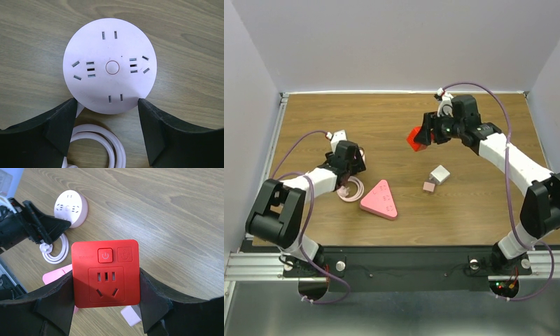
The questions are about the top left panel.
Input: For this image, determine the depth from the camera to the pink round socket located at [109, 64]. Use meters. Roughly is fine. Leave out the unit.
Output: 0.14
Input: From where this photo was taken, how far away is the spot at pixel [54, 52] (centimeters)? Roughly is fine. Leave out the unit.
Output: 16
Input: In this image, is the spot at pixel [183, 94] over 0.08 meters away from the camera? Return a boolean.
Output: True
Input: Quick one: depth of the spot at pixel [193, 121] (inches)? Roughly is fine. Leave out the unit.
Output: 8
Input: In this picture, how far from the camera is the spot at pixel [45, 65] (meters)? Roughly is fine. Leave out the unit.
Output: 0.16
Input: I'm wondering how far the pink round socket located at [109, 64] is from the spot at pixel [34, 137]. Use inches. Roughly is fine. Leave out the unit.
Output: 4
